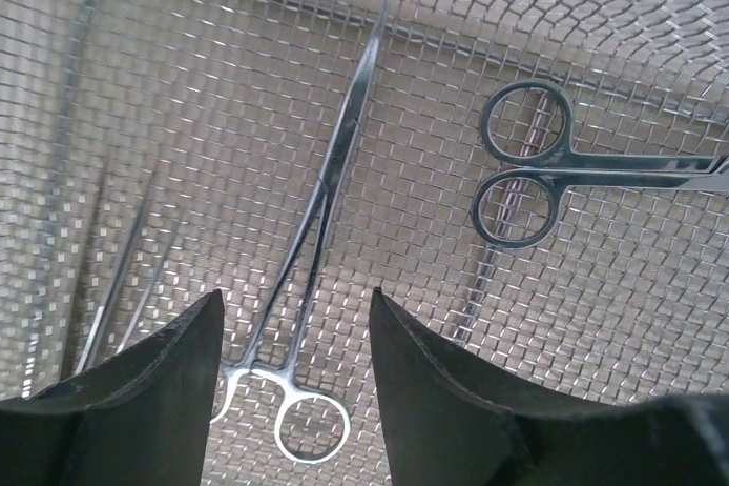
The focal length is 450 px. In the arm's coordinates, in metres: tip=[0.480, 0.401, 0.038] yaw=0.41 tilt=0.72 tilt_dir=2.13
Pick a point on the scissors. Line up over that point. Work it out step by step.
Scissors: pixel (323, 202)
Spot straight below the gripper: (300, 293)
Gap right in the image ~ 0.008 m
Gap up in the image ~ 0.033 m
Image right, in the arm's axes = (cos(yaw), sin(yaw)) = (cos(0.41), sin(0.41)) = (0.917, 0.399)
Image up, in the arm's axes = (-sin(yaw), cos(yaw)) = (-0.399, 0.917)
Move = gap right * image right + gap up * image up = 0.008 * (0.917, 0.399) + 0.033 * (-0.399, 0.917) = (-0.006, 0.033) m
Goal = tip + move = (0.480, 0.401) + (-0.006, 0.033) = (0.474, 0.434) m
Distance to move = sqrt((-0.006)**2 + 0.033**2) = 0.034 m
Already lined up (within 0.02 m)? 0.034 >= 0.02, so no
